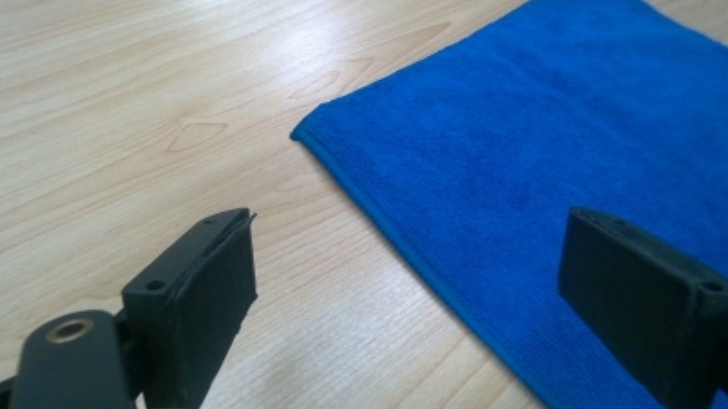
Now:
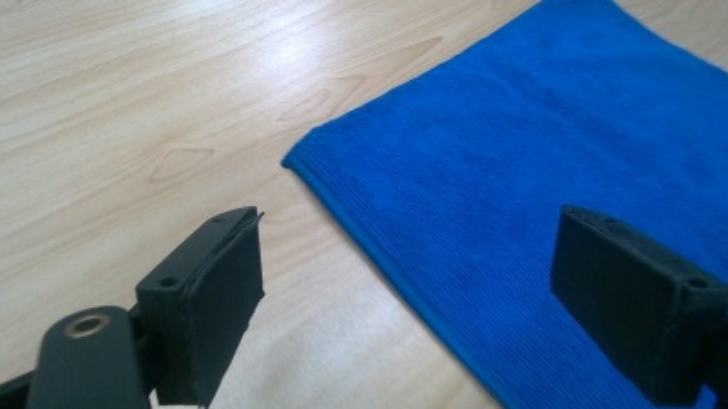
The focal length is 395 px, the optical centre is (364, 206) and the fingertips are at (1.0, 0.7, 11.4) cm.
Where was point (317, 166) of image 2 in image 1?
[324, 137]
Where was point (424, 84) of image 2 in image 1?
[431, 64]
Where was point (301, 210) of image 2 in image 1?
[309, 180]
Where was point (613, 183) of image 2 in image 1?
[618, 159]
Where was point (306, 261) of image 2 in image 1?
[313, 225]
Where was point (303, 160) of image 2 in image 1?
[310, 132]
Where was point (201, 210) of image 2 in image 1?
[214, 178]
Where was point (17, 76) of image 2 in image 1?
[49, 59]
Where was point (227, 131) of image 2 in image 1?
[240, 107]
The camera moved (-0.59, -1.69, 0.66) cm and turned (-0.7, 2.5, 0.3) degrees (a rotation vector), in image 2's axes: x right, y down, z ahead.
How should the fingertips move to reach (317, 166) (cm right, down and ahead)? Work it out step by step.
In image 1: (324, 137)
Lens distortion: small
With the camera's turn undone = (324, 137) rotated by (0.7, -2.5, -0.3) degrees = (306, 132)
Shift in y = 132 - 166 = -34 px
Pixels from centre = 132 - 206 = -74 px
Depth = (focal length * move down - pixels from centre * move ahead) / shift = (395 * (-1.69) - (-74) * 0.66) / (-34) = (-667.55 - (-48.84)) / (-34) = -618.71 / (-34) = 18.2 cm
Right of the camera = (x - centre x) * depth / focal length = (317 - 364) * 18.2 / 395 = -2.2 cm
Down from the camera = (y - centre y) * depth / focal length = (166 - 206) * 18.2 / 395 = -1.8 cm
Offset = (right, down, depth) - fingertips = (-2.2, -1.8, 18.2) - (1.0, 0.7, 11.4) = (-3.2, -2.5, 6.8) cm
Between the fingers? no
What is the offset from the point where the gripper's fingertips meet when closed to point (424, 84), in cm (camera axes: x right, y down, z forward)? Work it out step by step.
In image 1: (431, 64)
Lens distortion: small
With the camera's turn undone = (431, 64) rotated by (0.7, -2.5, -0.3) degrees = (413, 59)
Shift in y = 59 - 84 = -25 px
Pixels from centre = 59 - 206 = -147 px
Depth = (focal length * move down - pixels from centre * move ahead) / shift = (395 * (-1.69) - (-147) * 0.66) / (-25) = (-667.55 - (-97.02)) / (-25) = -570.53 / (-25) = 22.8 cm
Right of the camera = (x - centre x) * depth / focal length = (424 - 364) * 22.8 / 395 = 3.5 cm
Down from the camera = (y - centre y) * depth / focal length = (84 - 206) * 22.8 / 395 = -7.0 cm
Offset = (right, down, depth) - fingertips = (3.5, -7.0, 22.8) - (1.0, 0.7, 11.4) = (2.5, -7.7, 11.4) cm
Between the fingers? no
